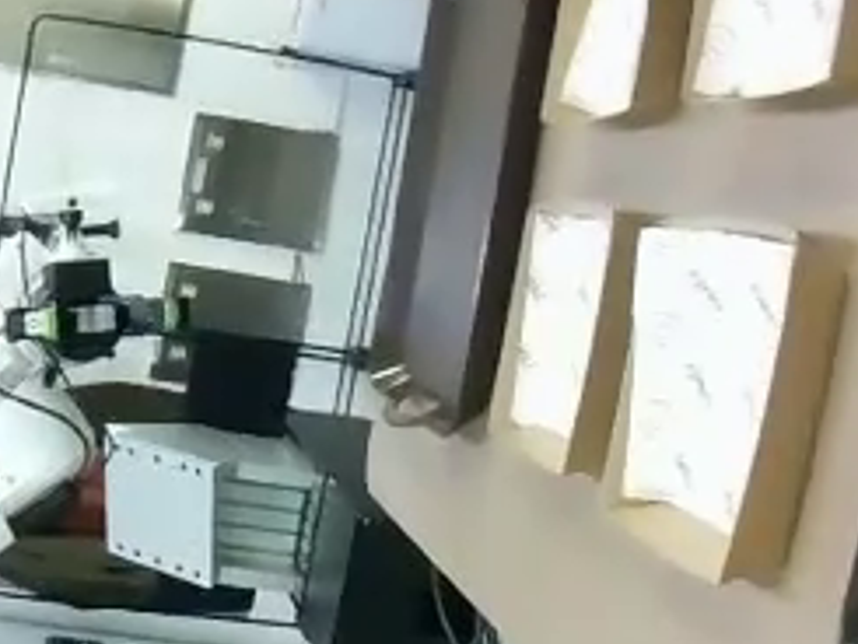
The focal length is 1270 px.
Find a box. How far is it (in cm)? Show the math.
Location: (733, 313)
Endpoints: (698, 574), (744, 234)
Size in pixels = √((744 − 698)² + (574 − 234)²) = 343 px
Real size ≈ 14.6 cm
Depth = focal length × real size / size in pixels = 1270 × 14.6 / 343 = 54.1 cm
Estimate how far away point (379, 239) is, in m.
4.700
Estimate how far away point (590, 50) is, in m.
0.724
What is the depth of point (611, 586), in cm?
65.0
